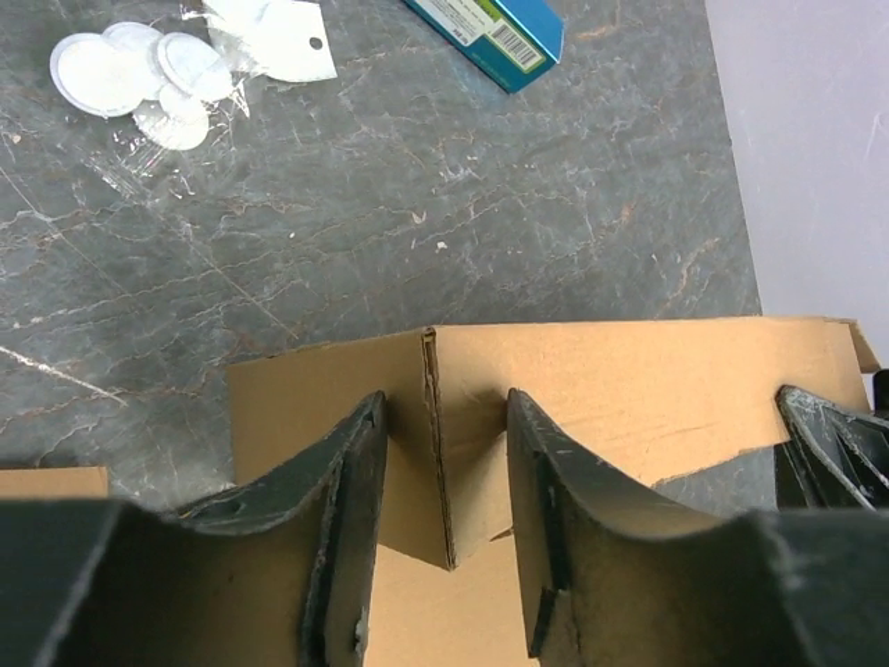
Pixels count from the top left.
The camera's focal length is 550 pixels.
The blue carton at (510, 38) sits 0.329m from the gripper's fingertips.
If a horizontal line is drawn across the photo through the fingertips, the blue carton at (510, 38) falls above it.
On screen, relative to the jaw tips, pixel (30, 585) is lower.
